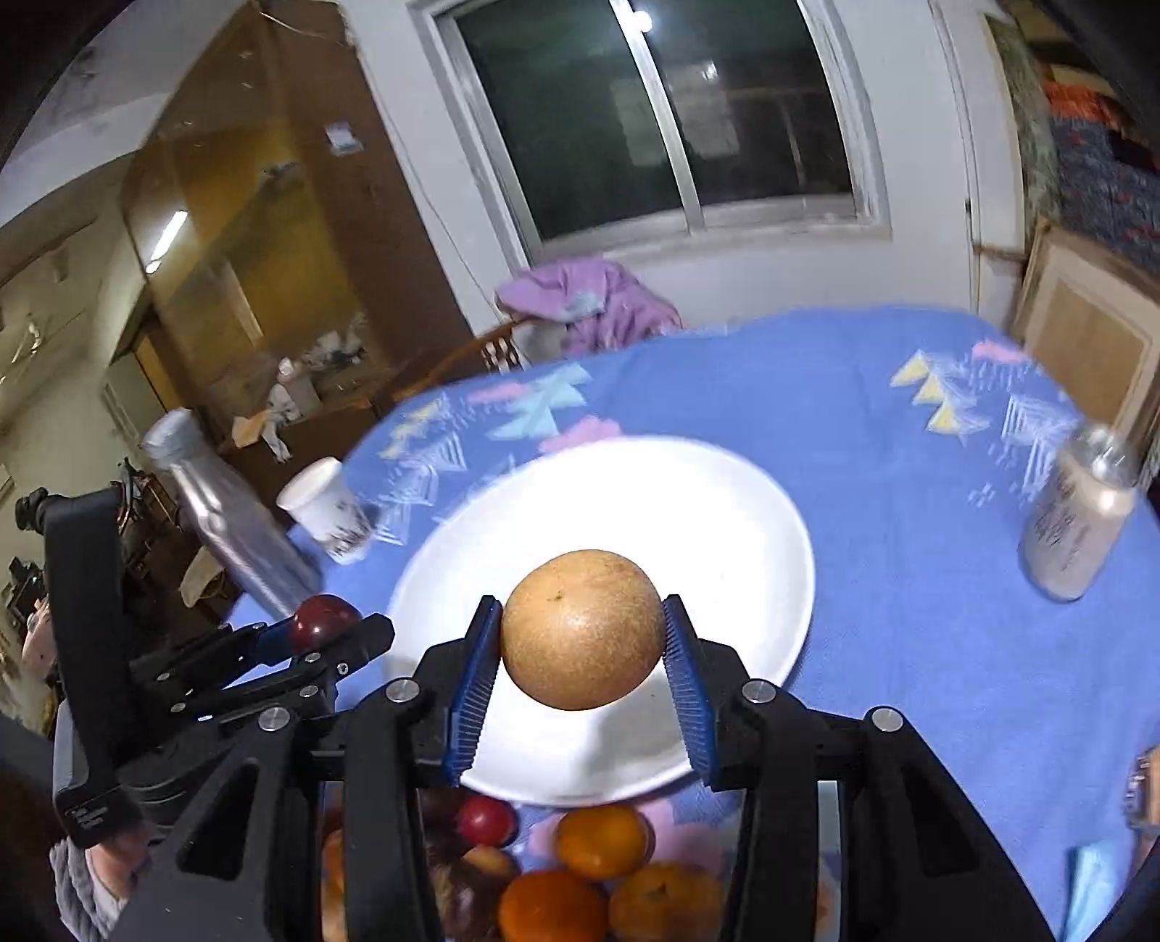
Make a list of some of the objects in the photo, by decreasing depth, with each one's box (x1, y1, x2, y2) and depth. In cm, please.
- wooden chair: [391, 317, 531, 404], 114.2 cm
- purple cloth: [497, 258, 682, 357], 97.2 cm
- white paper cup: [276, 457, 371, 564], 34.6 cm
- silver metal bottle: [143, 409, 322, 619], 28.5 cm
- white plate: [388, 438, 814, 806], 27.3 cm

